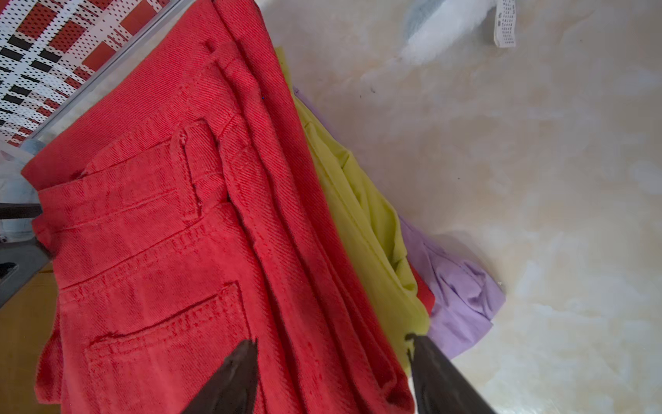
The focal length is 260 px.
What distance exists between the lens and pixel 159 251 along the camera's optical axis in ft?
0.529

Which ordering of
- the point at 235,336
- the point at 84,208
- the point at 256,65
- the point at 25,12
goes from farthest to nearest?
1. the point at 25,12
2. the point at 84,208
3. the point at 256,65
4. the point at 235,336

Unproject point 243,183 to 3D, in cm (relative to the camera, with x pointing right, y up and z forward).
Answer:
(-4.6, 1.2, 13.7)

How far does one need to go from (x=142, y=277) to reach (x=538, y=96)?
0.944ft

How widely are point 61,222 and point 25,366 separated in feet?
0.920

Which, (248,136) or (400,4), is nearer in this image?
(248,136)

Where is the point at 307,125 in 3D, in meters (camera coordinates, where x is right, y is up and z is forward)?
(-0.014, 0.045, 0.156)

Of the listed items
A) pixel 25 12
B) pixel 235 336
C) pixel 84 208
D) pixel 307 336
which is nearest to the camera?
pixel 307 336

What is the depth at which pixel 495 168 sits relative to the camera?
187mm

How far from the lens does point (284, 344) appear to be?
119 mm

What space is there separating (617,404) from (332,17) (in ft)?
1.125

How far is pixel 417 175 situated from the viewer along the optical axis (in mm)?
208

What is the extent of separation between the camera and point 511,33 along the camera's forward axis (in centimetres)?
17.8

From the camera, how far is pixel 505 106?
0.189 meters

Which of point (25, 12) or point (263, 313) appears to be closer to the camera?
point (263, 313)

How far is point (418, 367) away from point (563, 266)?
14.7 centimetres

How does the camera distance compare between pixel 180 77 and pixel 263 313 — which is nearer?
pixel 263 313

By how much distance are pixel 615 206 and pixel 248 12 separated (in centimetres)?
25.2

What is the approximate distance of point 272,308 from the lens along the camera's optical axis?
0.409 ft

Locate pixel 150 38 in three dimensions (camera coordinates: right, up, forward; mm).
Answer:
(-280, 244, 407)

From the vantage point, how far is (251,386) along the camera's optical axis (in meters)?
0.083

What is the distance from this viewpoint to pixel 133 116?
18.8 cm

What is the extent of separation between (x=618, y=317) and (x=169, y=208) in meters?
0.277
